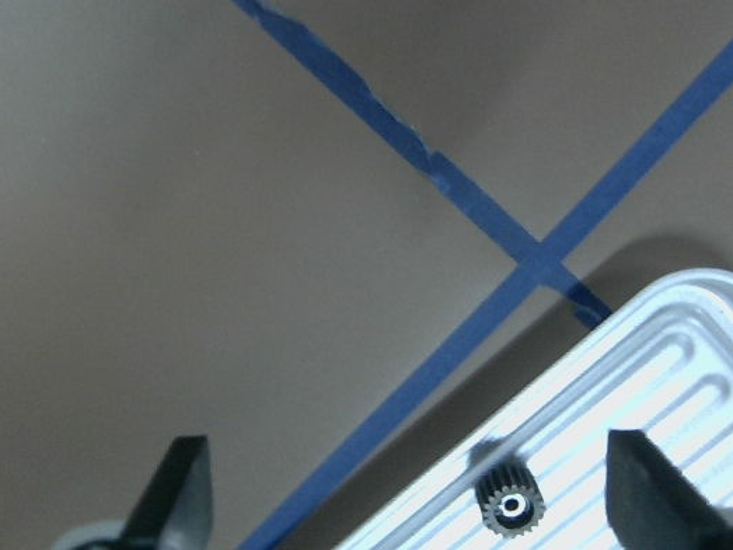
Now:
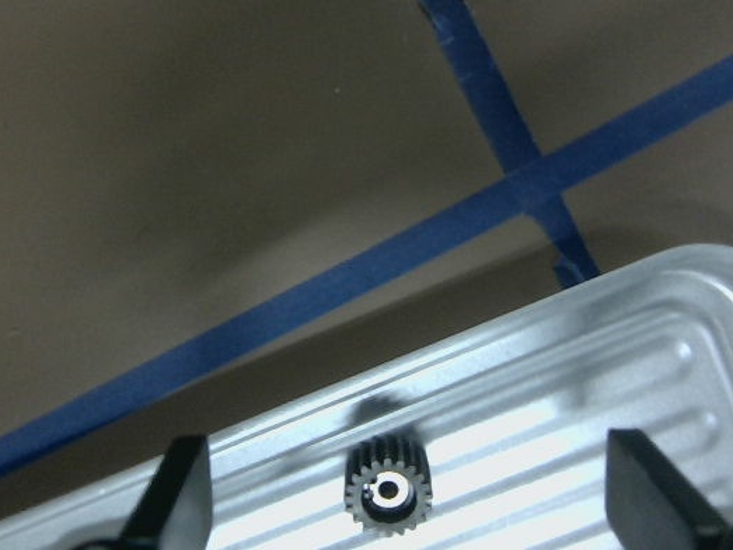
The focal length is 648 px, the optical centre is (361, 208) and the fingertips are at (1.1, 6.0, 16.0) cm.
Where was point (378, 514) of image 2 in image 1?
[509, 523]
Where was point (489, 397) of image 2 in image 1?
[560, 416]
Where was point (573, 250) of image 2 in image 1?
[583, 297]
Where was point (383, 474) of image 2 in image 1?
[505, 497]
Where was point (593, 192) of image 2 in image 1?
[584, 254]
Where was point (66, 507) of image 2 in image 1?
out of view
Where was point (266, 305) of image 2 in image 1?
[382, 406]
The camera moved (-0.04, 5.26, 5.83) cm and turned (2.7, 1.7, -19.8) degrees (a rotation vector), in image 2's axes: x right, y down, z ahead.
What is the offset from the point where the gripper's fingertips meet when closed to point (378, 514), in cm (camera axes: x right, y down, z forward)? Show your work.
Match in image 1: (509, 523)
Lens distortion: small
Corrected for the turn = (509, 523) rotated by (-2.7, -1.7, 19.8) degrees = (370, 589)
Disparity in y = 589 - 514 = 75 px
Pixels from centre = 589 - 208 = 381 px
Depth = (focal length * move down - pixels from centre * move ahead) / disparity = (648 * 5.26 - 381 * 5.83) / 75 = (3408.48 - 2221.23) / 75 = 1187.25 / 75 = 15.8 cm
Right of the camera = (x - centre x) * depth / focal length = (378 - 361) * 15.8 / 648 = 0.4 cm
Down from the camera = (y - centre y) * depth / focal length = (514 - 208) * 15.8 / 648 = 7.5 cm
Offset = (right, down, depth) - fingertips = (0.4, 7.5, 15.8) - (1.1, 6.0, 16.0) = (-0.7, 1.5, -0.2) cm
Is that point where the fingertips would close? maybe
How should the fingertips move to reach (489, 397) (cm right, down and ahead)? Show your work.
Match in image 1: (560, 416)
Lens distortion: small
Corrected for the turn = (560, 416) rotated by (-2.7, -1.7, 19.8) degrees = (455, 501)
Disparity in y = 501 - 397 = 104 px
Pixels from centre = 501 - 208 = 293 px
Depth = (focal length * move down - pixels from centre * move ahead) / disparity = (648 * 5.26 - 293 * 5.83) / 104 = (3408.48 - 1708.19) / 104 = 1700.29 / 104 = 16.3 cm
Right of the camera = (x - centre x) * depth / focal length = (489 - 361) * 16.3 / 648 = 3.2 cm
Down from the camera = (y - centre y) * depth / focal length = (397 - 208) * 16.3 / 648 = 4.8 cm
Offset = (right, down, depth) - fingertips = (3.2, 4.8, 16.3) - (1.1, 6.0, 16.0) = (2.1, -1.2, 0.3) cm
Is that point where the fingertips would close? maybe
